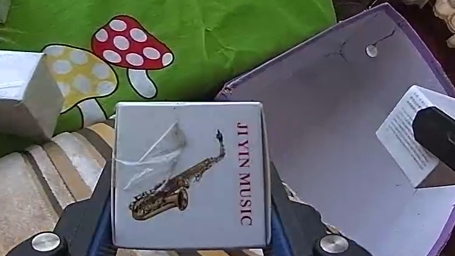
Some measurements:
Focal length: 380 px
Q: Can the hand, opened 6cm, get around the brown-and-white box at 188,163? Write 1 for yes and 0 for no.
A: 1
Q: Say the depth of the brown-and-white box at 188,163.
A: Somewhere near 0.095m.
